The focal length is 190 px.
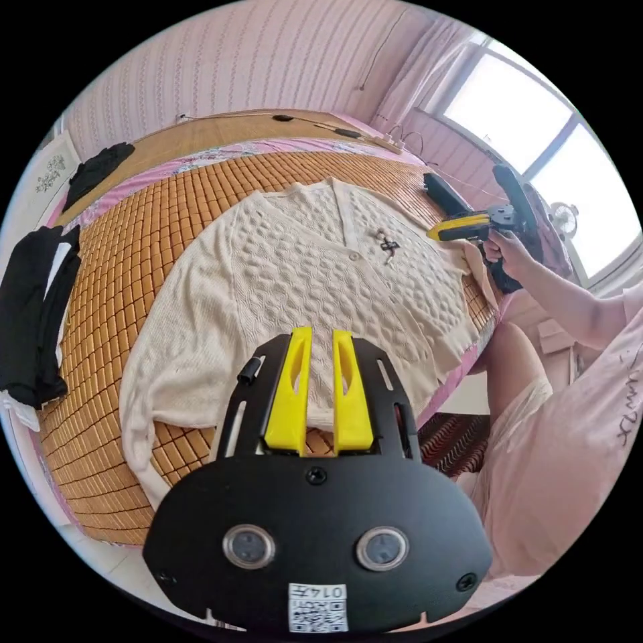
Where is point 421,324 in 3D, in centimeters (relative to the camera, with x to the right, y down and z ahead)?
(17.5, -0.7, 31.5)

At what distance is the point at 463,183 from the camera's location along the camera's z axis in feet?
3.12

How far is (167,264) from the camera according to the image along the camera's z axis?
250mm

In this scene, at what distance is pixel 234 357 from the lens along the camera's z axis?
0.743 ft

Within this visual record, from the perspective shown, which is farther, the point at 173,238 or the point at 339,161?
the point at 339,161

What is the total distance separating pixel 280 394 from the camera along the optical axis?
0.08 meters

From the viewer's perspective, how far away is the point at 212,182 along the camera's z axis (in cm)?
34.4

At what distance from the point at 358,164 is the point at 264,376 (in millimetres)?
785

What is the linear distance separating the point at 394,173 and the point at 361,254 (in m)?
0.58

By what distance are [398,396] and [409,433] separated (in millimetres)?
18

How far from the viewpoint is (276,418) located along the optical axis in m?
0.07

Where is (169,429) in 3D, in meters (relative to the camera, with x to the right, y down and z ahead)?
(-0.207, 0.134, 0.179)

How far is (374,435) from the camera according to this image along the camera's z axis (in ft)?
0.20

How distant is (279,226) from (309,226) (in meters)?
0.06

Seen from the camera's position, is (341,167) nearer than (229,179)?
No

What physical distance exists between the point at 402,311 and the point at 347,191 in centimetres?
35.7

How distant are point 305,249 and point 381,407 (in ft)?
1.01

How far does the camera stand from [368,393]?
78 mm

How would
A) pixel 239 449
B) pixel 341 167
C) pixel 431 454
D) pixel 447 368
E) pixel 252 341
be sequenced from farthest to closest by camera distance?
pixel 341 167 > pixel 431 454 > pixel 447 368 > pixel 252 341 > pixel 239 449

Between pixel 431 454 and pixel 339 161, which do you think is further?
pixel 339 161

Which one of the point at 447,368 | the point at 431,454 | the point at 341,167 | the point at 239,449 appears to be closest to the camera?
the point at 239,449

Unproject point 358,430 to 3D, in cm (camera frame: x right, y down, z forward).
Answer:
(1.3, 3.8, 6.4)

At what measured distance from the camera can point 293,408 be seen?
0.235 feet
